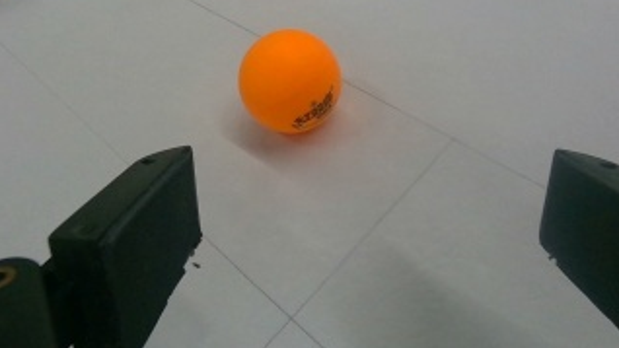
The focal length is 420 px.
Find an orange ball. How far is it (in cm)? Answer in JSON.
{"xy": [289, 69], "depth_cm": 15.1}
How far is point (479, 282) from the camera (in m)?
0.133
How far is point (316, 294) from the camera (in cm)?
13.4
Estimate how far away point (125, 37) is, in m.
0.230
